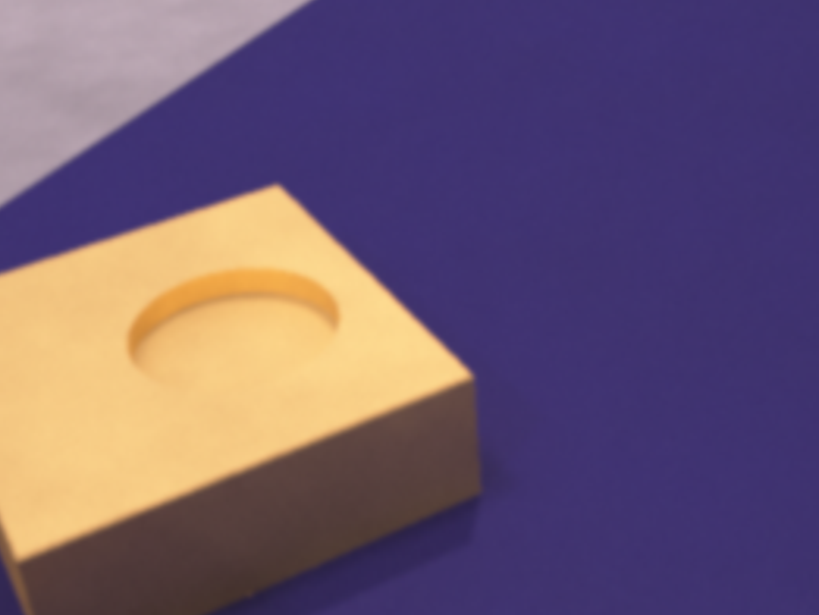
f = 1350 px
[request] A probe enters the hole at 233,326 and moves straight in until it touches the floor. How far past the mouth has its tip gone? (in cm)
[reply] 0.6 cm
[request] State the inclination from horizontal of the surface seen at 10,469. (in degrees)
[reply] 0 deg
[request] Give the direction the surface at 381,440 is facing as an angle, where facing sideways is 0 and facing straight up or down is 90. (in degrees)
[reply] 0 deg
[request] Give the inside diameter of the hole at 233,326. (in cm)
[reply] 4.1 cm
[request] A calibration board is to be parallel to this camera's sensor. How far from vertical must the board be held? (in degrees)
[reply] 34 deg
